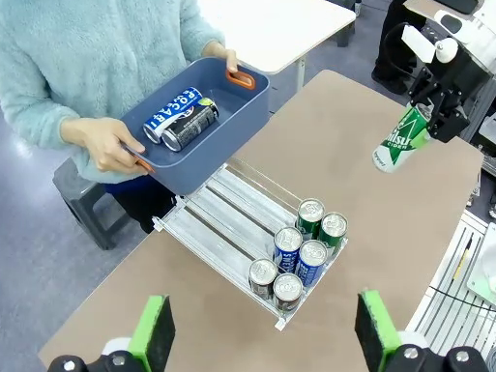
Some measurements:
To place the blue can at pixel [161, 120] at the orange grip at pixel [239, 77], which direction across the image would it travel, left or right?
Answer: Right.
Assess: is the black can at pixel [183, 130] too wide for a finger spread of 2 cm? True or false?
Answer: True.
Picture-wise, does getting the orange grip at pixel [239, 77] to the dark blue bin at pixel [185, 169] require moving it down or up?
Answer: Down.
